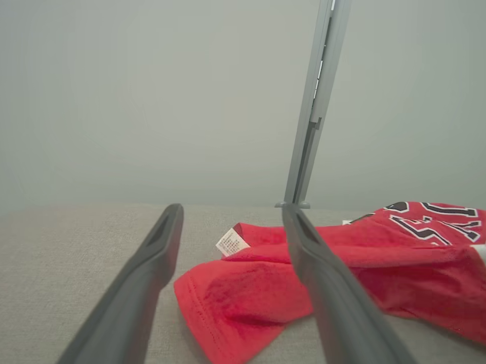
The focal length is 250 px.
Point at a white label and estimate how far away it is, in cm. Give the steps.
Location: (231, 243)
Edge pixels: (223, 254), (241, 236)
Apparent size = sqrt((241 - 223)**2 + (254 - 236)**2) = 25 px
Real size ~ 3.2 cm
Depth = focal length * real size / apparent size = 250 * 3.2 / 25 = 32.0 cm
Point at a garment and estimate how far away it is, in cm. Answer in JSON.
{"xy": [434, 278], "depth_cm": 22.5}
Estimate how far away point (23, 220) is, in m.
0.37
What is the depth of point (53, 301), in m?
0.23
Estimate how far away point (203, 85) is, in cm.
60.5
